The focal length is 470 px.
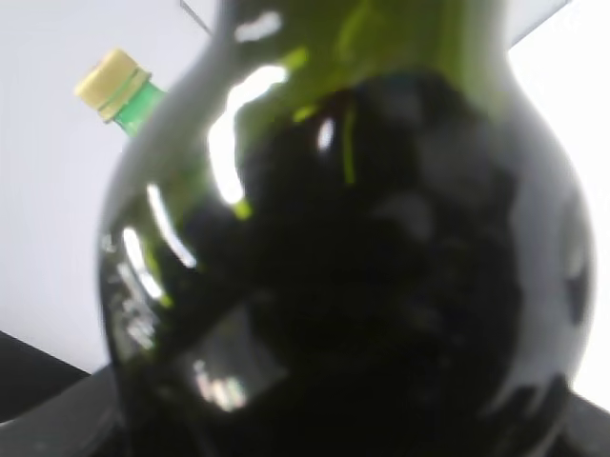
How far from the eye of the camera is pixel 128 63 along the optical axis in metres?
0.232

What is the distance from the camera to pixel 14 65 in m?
0.417

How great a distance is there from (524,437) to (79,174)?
1.556ft

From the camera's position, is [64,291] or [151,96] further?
[64,291]

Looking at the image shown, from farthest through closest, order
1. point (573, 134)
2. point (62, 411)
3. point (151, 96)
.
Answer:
point (573, 134), point (151, 96), point (62, 411)

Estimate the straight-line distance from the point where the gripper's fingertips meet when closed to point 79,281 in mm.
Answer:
486

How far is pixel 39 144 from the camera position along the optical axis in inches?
17.68

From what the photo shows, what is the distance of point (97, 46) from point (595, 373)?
17.01 inches

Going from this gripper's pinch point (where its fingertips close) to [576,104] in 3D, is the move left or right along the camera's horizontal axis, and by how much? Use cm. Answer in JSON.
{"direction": "right", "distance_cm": 18.8}

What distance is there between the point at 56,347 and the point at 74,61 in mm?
357

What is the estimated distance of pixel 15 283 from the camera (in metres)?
0.525

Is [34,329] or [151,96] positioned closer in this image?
[151,96]

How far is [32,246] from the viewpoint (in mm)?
499

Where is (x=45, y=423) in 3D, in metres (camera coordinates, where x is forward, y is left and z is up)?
(0.069, 0.038, -0.030)

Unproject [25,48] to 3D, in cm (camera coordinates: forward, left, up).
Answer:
(41.1, 24.7, 14.6)

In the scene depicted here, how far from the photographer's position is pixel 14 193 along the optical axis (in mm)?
471

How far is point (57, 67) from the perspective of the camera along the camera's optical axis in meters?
0.419

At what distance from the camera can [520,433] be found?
0.072 meters

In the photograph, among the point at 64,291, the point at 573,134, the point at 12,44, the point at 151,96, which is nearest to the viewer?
the point at 151,96

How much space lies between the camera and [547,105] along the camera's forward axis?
0.353 m

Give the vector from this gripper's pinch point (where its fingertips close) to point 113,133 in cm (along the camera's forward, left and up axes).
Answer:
(32.7, 18.7, 11.0)

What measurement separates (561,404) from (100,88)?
0.736 ft

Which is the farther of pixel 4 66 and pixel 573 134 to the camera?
pixel 4 66

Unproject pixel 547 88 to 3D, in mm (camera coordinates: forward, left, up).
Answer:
(365, -185, 98)

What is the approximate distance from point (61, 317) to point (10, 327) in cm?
6.6

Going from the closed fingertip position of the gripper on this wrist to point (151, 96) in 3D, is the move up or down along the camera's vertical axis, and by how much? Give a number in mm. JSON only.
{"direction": "up", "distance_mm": 94}
